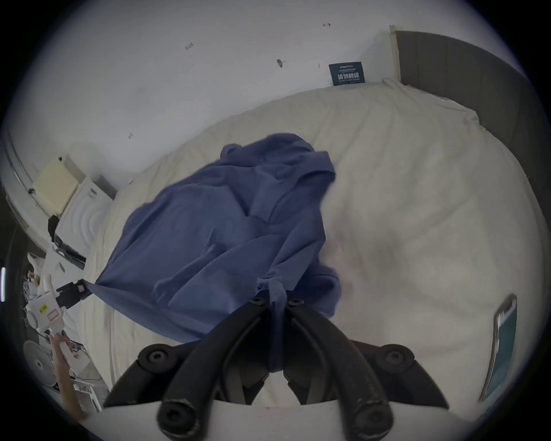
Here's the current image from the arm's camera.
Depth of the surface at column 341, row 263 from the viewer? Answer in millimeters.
Around 167 mm.
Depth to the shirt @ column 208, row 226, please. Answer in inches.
The depth is 9.6 in.
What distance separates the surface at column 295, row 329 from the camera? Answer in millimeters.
70 mm or so.
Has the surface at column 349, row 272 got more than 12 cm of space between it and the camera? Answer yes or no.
Yes
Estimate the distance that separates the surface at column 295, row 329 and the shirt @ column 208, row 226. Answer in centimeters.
Close to 21.2 cm.
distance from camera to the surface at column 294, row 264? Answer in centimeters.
About 15.9 cm.
